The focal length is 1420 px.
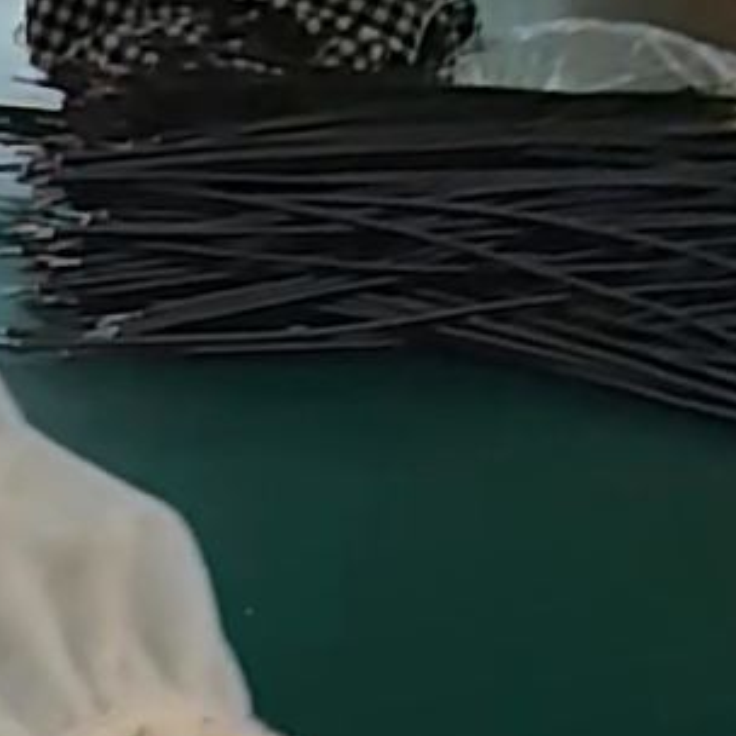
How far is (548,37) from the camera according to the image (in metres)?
0.612

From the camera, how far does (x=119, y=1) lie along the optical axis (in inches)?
27.23

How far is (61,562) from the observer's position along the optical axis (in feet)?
0.513

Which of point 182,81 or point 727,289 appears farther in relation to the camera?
point 182,81

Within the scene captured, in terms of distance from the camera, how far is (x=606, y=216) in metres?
0.502

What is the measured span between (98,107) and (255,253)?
141 mm

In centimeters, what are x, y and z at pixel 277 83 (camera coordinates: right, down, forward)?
(-3.8, -11.9, 59.3)

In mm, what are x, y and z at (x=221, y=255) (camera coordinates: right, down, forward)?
(-54, -42, 521)

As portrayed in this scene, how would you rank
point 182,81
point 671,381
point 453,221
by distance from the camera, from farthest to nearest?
point 182,81 → point 453,221 → point 671,381

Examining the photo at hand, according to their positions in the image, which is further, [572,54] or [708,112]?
[572,54]

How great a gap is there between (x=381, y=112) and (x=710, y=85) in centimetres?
12.7

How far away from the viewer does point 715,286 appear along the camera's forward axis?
487 millimetres

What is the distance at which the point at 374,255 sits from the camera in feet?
1.666

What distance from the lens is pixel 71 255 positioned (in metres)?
0.530

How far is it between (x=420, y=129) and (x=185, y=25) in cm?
18.5

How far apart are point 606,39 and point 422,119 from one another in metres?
0.104

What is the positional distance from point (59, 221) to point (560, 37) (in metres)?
0.229

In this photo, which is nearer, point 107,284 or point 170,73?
point 107,284

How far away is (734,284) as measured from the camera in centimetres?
48.7

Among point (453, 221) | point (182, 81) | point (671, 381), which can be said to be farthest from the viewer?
point (182, 81)

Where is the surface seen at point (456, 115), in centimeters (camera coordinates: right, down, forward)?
(3.4, -9.7, 54.6)

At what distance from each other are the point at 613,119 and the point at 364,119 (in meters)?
0.094

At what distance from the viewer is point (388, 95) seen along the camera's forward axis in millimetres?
561
